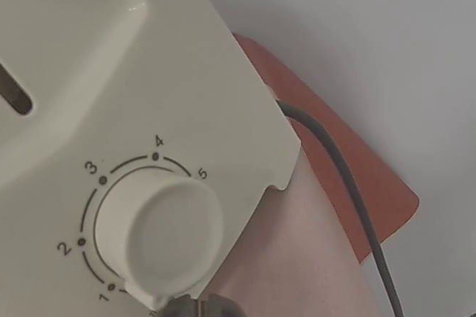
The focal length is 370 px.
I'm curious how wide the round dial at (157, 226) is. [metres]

0.029 m wide.

